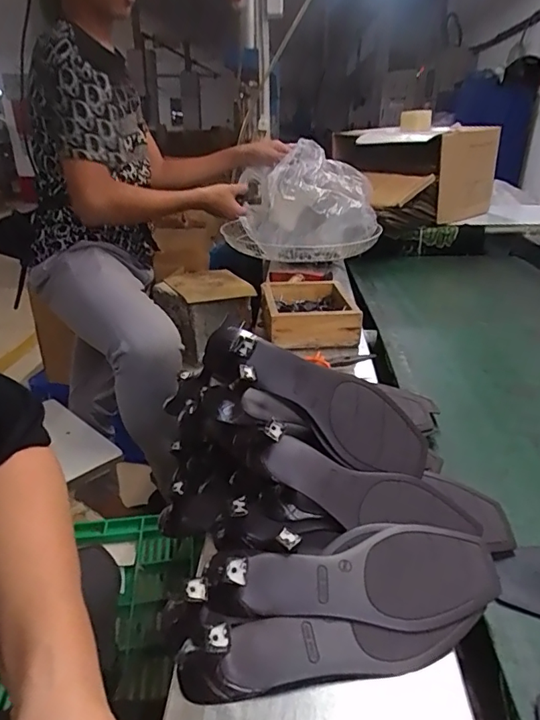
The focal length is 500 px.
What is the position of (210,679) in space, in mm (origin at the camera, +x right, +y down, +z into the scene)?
(-39, 210, 328)

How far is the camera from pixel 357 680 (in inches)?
13.25

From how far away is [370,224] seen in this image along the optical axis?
1.251 meters

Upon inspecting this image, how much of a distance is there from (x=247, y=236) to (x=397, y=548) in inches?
41.31

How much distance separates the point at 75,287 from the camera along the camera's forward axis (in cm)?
96.2

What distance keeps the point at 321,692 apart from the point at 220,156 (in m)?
1.332

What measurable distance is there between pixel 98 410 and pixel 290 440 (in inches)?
40.54

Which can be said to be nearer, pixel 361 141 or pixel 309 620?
pixel 309 620

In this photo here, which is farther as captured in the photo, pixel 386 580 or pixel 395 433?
pixel 395 433

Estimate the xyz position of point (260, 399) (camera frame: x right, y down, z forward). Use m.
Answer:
(-0.009, 0.037, 0.459)

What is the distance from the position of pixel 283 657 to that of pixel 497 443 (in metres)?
0.398

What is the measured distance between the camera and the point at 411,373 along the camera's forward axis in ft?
2.614

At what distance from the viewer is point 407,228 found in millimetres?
1551

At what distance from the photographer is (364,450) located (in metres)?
0.457

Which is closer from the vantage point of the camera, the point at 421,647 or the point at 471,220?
the point at 421,647

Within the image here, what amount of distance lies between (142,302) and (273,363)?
0.530m

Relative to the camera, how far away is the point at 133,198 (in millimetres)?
994

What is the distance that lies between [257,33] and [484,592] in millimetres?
1808

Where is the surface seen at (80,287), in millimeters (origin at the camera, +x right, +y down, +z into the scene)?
(-361, -137, 951)

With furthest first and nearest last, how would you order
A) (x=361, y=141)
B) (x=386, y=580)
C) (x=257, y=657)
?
(x=361, y=141) > (x=386, y=580) > (x=257, y=657)

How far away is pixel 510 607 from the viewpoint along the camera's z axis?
0.407 metres

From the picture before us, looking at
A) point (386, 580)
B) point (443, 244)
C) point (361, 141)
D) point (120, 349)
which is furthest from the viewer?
point (361, 141)

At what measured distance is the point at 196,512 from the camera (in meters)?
0.474
